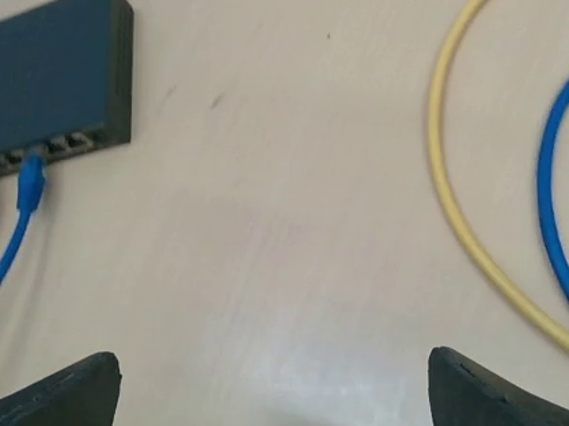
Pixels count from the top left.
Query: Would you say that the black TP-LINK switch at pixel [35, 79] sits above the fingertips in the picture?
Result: yes
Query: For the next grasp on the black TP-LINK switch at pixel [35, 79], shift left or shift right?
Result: left
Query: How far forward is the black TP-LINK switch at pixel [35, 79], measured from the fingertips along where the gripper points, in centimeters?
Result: 21.1
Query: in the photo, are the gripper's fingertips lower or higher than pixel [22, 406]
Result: higher
